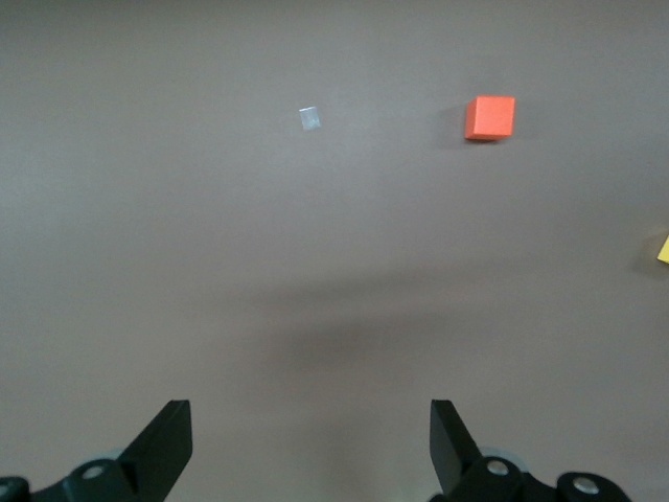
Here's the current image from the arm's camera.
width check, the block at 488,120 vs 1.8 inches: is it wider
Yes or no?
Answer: yes
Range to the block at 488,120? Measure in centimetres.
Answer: 52.5
